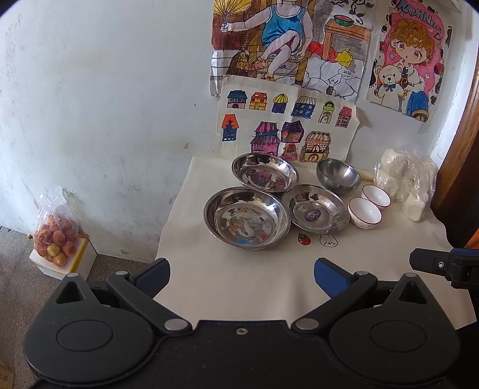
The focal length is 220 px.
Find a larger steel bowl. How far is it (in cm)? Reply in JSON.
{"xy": [268, 173], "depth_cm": 56.1}
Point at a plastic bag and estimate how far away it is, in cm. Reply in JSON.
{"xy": [55, 235], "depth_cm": 73.0}
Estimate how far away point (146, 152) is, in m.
0.617
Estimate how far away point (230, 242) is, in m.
0.393
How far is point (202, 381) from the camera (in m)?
0.037
